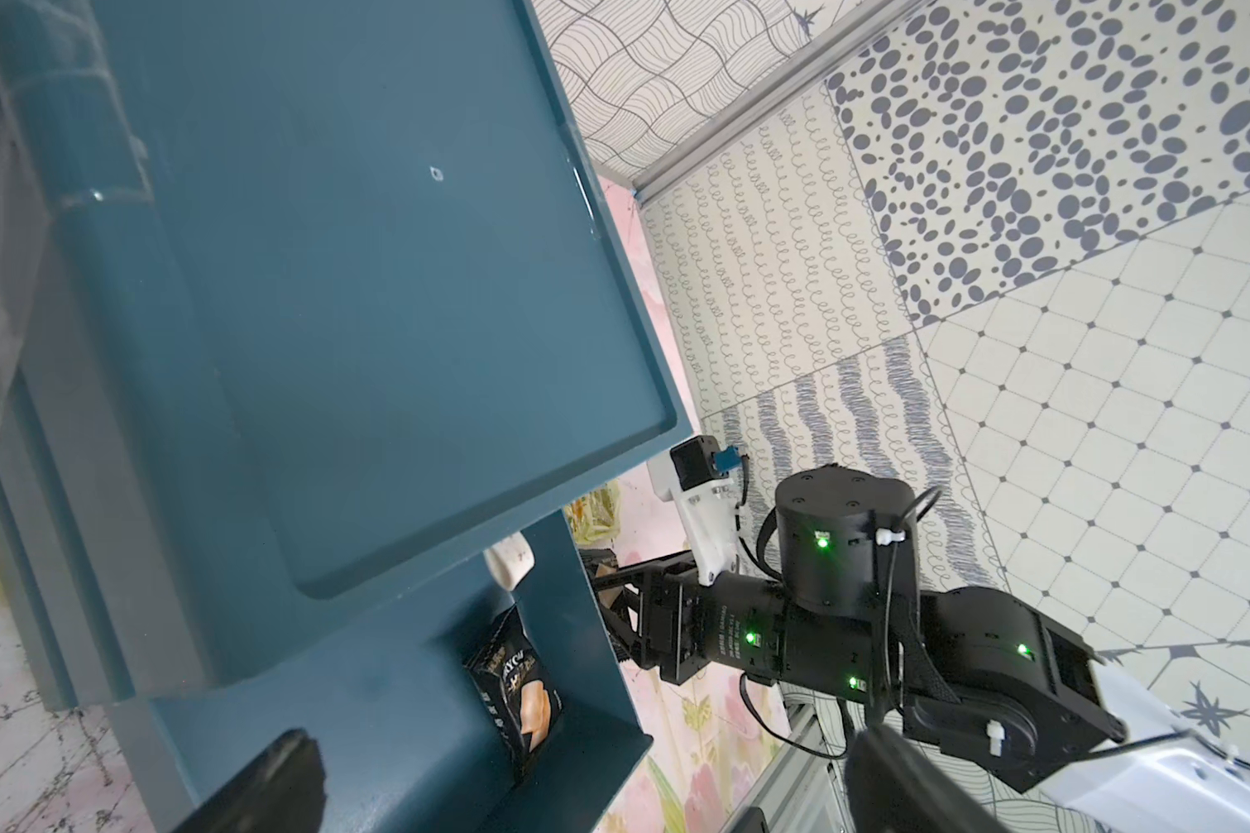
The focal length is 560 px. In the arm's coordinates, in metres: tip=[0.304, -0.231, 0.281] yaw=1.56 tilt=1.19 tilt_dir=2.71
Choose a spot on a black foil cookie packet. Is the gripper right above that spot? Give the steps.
Black foil cookie packet: at (518, 693)
Going straight down, the gripper lands at: (450, 769)
Error right in the picture ≈ 0.160 m
Error up in the picture ≈ 0.050 m
Picture right, in the arm's axes = (cos(yaw), sin(yaw)) = (cos(1.56), sin(1.56)) = (0.011, 1.000)
Picture up, in the arm's axes = (-sin(yaw), cos(yaw)) = (-1.000, 0.011)
Move = error right × picture right + error up × picture up = 0.160 × (0.011, 1.000) + 0.050 × (-1.000, 0.011) = (-0.048, 0.161) m
Goal = tip + move = (0.304, -0.231) + (-0.048, 0.161) = (0.256, -0.070) m
Length of the move = √((-0.048)² + 0.161²) = 0.168 m
Lined up (within 0.02 m)? 0.168 ≥ 0.02, so no
